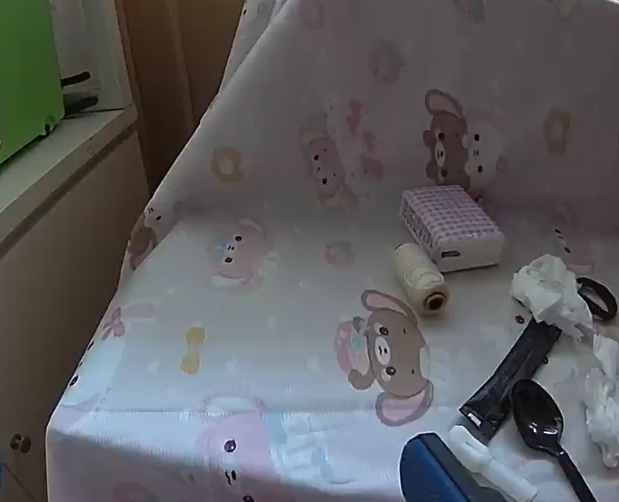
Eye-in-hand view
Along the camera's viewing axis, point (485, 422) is 0.212 meters out.
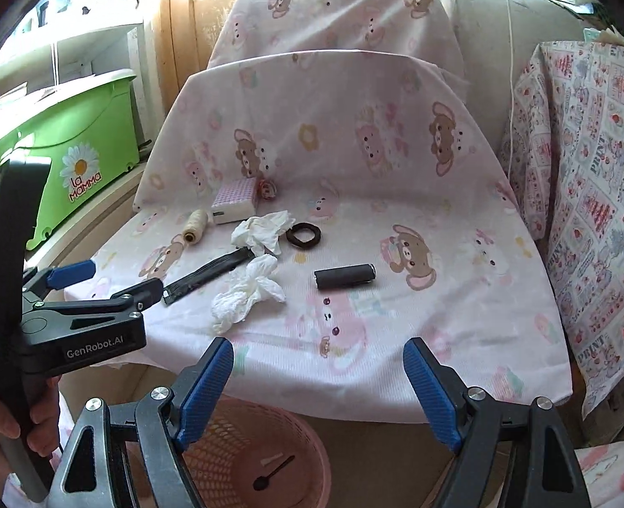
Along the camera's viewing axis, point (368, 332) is 0.176 meters out.
